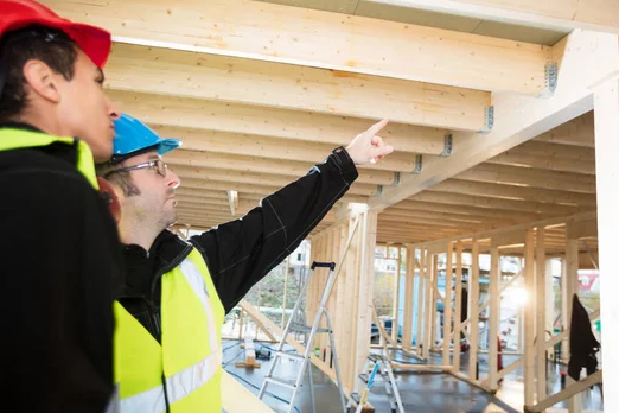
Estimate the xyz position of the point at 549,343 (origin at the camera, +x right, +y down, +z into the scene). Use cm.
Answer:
(344, 196, 674)

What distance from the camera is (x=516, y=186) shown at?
5.80 metres

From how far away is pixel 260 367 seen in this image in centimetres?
899

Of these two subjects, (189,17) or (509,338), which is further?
(509,338)

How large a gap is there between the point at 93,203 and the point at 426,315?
1191cm

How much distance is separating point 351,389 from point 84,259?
22.0 ft

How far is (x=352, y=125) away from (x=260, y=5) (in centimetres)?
181

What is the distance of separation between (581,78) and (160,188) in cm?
244

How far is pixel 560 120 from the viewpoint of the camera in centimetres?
300

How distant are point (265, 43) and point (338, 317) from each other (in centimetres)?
578

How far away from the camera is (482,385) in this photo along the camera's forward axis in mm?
8345

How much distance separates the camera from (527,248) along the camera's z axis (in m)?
7.50

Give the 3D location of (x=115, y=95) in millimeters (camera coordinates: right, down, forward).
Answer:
(-1647, -943, 3995)

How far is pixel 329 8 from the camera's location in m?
2.68

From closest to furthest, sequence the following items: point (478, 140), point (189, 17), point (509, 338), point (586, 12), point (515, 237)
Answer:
point (586, 12)
point (189, 17)
point (478, 140)
point (515, 237)
point (509, 338)

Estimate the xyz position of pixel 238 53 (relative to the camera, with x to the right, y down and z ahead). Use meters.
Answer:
(-0.40, -0.86, 2.64)

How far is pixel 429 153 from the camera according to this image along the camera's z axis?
4368 millimetres

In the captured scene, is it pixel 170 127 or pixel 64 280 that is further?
pixel 170 127

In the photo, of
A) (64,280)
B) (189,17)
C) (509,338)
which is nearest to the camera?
(64,280)

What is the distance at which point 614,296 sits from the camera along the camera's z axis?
7.15 feet

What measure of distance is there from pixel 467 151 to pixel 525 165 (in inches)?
34.6

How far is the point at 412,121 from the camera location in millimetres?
3579

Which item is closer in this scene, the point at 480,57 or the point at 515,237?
the point at 480,57
